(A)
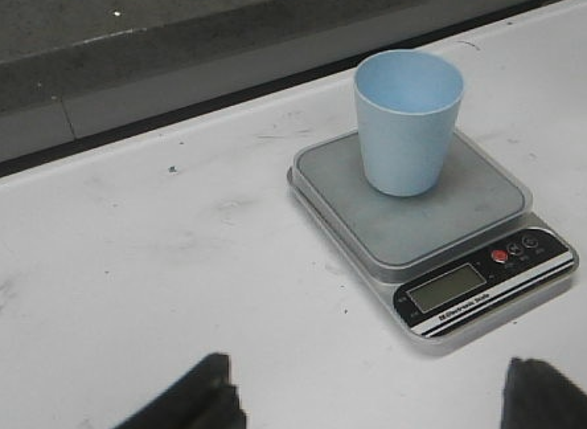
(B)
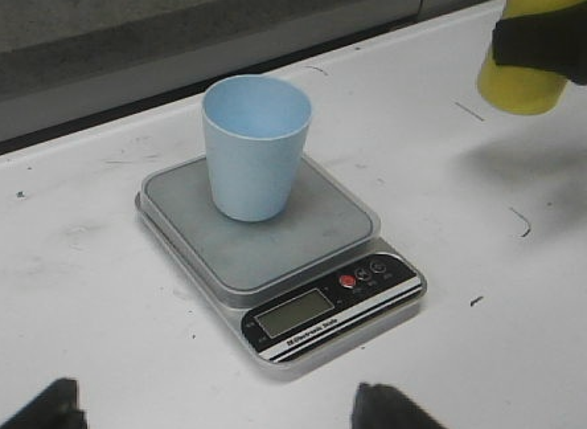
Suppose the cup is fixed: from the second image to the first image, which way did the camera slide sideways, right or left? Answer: left
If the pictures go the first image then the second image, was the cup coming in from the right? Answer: yes
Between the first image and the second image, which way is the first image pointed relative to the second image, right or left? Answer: left
